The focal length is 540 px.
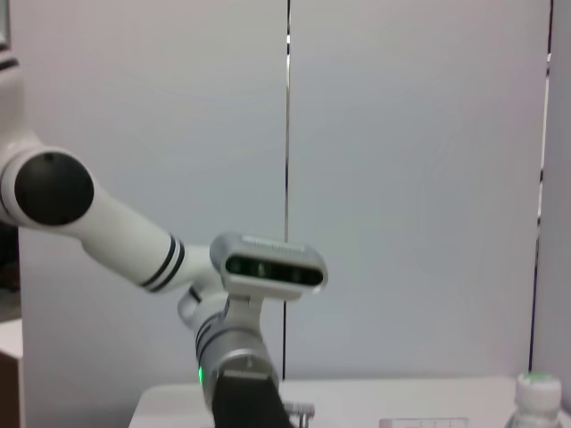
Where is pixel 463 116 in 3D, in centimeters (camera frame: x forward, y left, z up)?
(83.4, -26.4, 15.3)

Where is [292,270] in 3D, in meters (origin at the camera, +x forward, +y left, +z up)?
(0.427, -0.001, -0.044)

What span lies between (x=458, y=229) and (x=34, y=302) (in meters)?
0.66

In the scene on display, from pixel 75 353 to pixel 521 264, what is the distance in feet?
2.33

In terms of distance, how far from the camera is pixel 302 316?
0.86m

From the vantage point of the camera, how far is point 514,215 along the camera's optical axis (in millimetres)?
860

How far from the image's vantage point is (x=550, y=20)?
817mm

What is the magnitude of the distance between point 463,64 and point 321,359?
1.664ft

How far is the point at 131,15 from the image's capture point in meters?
0.78

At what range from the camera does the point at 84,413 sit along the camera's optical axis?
0.84 m

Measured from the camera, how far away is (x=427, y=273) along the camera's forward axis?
0.86 meters

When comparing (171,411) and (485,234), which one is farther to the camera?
(485,234)

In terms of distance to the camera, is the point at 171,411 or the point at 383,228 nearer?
the point at 171,411

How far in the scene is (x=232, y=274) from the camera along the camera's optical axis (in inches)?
16.45

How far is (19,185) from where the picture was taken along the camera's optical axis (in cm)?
40.2

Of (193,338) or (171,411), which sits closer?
(171,411)

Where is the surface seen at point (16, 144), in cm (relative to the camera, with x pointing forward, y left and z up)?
(41.2, 20.8, 5.4)

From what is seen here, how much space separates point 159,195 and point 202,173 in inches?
2.86

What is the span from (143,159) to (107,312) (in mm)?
240

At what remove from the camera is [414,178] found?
0.84 m

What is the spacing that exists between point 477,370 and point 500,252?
196 millimetres
